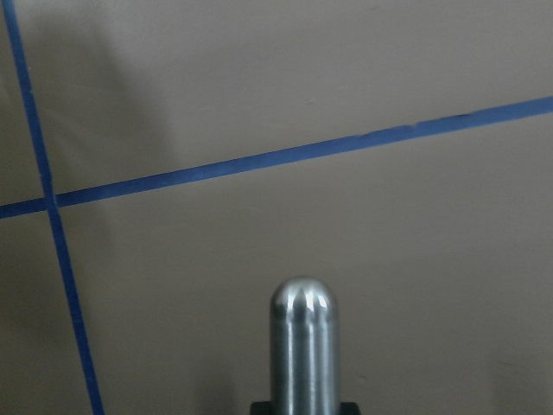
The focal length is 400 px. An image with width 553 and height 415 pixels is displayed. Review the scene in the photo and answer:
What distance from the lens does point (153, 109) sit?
28.3cm

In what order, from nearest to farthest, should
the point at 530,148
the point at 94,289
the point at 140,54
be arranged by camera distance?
the point at 530,148, the point at 140,54, the point at 94,289

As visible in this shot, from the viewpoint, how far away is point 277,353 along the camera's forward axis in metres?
0.139

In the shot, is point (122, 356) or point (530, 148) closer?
point (530, 148)

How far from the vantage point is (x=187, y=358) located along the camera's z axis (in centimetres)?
29.3

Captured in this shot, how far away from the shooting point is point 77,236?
0.301 meters

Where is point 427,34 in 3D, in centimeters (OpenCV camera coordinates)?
(9.3, -10.9, 25.0)

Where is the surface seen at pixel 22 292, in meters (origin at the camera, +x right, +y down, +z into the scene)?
(-0.198, 0.065, 0.313)

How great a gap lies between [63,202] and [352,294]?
222mm

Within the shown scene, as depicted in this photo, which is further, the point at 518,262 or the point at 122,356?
the point at 122,356

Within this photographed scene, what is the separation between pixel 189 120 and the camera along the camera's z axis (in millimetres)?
279

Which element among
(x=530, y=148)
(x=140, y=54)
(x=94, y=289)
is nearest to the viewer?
(x=530, y=148)

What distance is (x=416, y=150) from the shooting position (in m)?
0.256

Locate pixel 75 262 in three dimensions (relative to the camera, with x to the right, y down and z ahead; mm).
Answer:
(-152, 40, 303)

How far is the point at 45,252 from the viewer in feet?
1.006

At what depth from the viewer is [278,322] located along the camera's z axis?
0.148m

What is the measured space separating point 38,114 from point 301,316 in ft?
0.867

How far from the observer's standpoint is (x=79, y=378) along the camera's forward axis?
1.019 feet

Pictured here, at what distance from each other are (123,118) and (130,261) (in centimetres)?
10.3

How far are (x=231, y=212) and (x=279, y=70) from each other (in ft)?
0.330

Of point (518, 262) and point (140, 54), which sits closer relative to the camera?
point (518, 262)

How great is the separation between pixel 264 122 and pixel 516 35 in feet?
0.533

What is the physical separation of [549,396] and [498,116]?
0.595 ft
